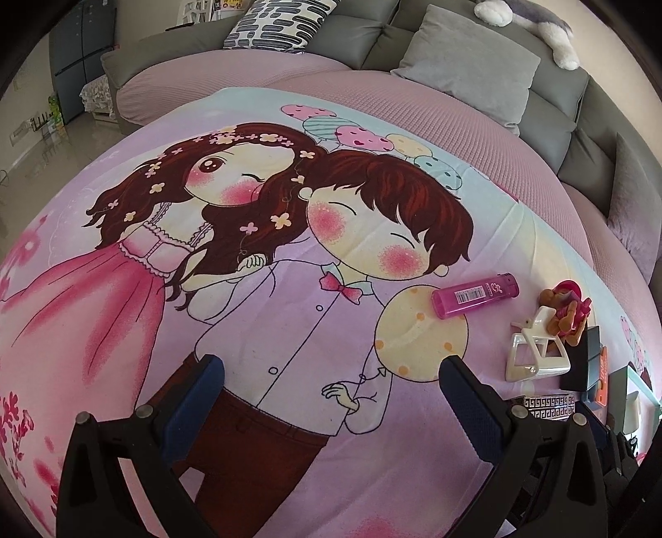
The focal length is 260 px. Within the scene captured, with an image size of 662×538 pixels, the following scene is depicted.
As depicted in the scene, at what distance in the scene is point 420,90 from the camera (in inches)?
18.00

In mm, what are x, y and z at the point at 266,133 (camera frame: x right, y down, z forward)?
(-61, -146, 208)

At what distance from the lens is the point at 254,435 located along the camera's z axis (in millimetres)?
99

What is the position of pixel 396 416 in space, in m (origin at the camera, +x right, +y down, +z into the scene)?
(0.034, 0.067, 0.115)

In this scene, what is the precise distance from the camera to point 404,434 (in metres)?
0.110

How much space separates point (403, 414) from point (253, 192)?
0.171 m

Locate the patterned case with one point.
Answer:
[548, 402]

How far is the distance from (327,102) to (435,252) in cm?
28.6

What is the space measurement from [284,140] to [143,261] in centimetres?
16.0

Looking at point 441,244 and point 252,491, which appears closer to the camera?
point 252,491

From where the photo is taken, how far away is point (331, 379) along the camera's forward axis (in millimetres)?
121

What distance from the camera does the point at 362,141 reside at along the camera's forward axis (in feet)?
0.761

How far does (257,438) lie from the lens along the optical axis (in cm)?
9.8

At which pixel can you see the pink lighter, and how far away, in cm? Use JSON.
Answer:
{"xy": [474, 296], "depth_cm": 14.9}

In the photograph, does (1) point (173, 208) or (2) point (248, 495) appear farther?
(1) point (173, 208)

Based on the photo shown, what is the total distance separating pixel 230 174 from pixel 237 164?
0.044ft

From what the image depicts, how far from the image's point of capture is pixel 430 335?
14.3 centimetres

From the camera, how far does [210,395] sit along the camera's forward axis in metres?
0.092

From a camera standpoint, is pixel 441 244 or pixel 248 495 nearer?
pixel 248 495
